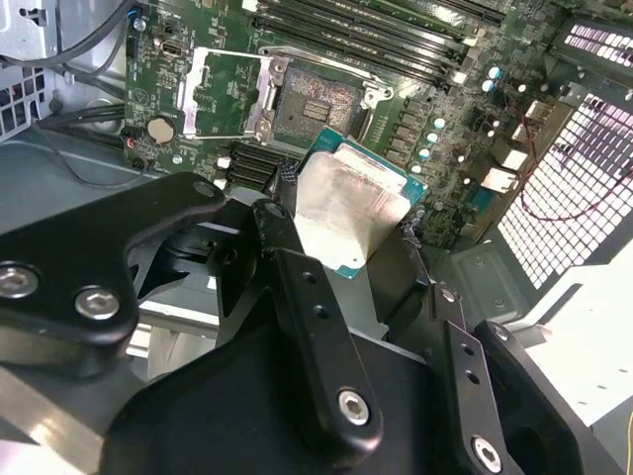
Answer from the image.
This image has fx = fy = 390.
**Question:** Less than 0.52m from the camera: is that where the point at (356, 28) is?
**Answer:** yes

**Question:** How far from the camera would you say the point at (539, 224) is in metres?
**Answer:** 0.268

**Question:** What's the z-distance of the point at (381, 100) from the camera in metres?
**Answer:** 0.295

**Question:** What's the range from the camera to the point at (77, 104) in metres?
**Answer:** 0.318

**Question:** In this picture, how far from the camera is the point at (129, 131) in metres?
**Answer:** 0.302

